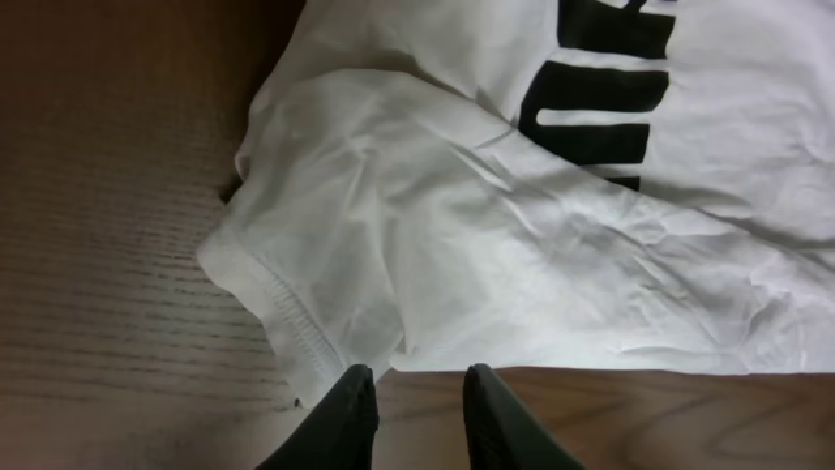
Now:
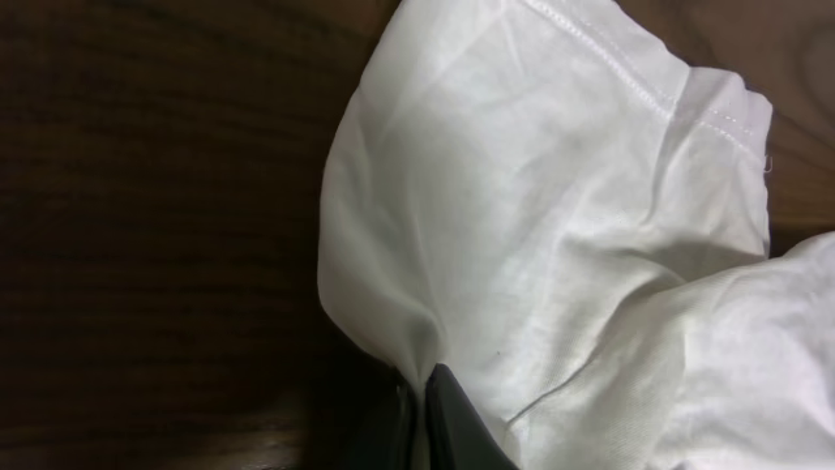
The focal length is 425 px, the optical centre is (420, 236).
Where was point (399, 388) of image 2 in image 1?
on the gripper
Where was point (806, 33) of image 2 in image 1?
out of view
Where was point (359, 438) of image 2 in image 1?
on the gripper
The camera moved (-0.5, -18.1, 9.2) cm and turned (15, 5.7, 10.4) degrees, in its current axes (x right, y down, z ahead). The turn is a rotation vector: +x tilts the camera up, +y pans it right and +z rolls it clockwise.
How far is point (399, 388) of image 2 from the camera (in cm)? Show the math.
Match in image 1: it moves with the camera, so can't triangulate
Depth ≈ 7.9 cm
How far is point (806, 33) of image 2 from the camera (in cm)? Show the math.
Match in image 1: out of view, so can't triangulate
Depth ≈ 21.1 cm
